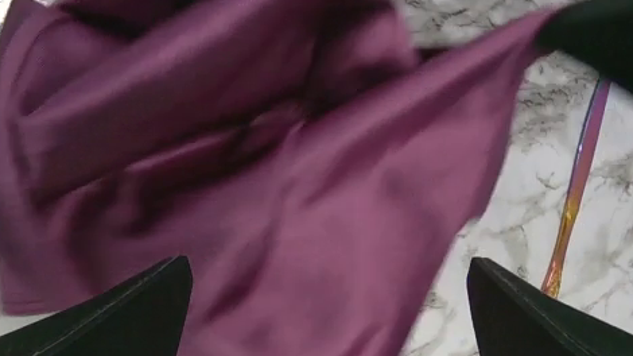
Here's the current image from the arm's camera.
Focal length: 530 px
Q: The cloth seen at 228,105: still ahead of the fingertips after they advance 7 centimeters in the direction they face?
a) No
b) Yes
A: b
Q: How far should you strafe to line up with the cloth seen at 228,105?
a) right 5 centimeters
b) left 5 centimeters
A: b
